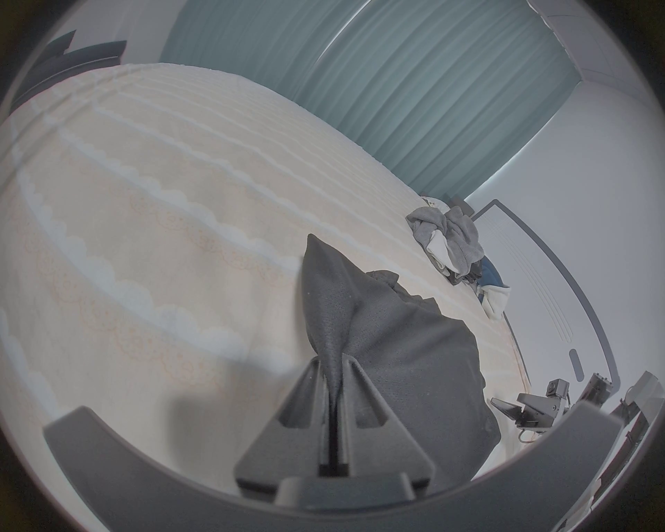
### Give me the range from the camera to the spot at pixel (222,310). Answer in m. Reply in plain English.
The spot at pixel (222,310) appears at a camera distance of 0.094m.

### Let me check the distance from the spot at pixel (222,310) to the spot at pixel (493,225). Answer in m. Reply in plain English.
The Euclidean distance from the spot at pixel (222,310) to the spot at pixel (493,225) measures 1.542m.

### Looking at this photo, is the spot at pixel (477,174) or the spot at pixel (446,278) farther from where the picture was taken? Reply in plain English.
Given the spot at pixel (477,174) and the spot at pixel (446,278), the farther one from the lens is the spot at pixel (477,174).

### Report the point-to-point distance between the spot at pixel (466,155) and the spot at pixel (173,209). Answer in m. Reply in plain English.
Measured in 3D, the distance from the spot at pixel (466,155) to the spot at pixel (173,209) is 1.863m.

